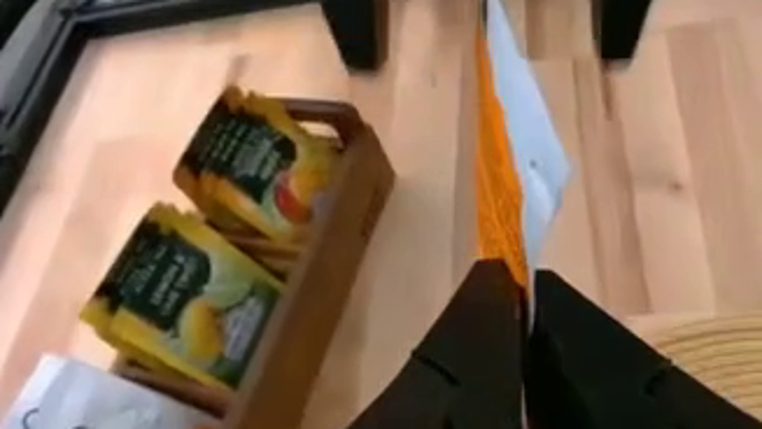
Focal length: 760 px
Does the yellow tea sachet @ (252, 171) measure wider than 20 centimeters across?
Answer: No
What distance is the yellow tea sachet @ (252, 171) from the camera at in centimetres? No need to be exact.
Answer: I'd say 39 centimeters.
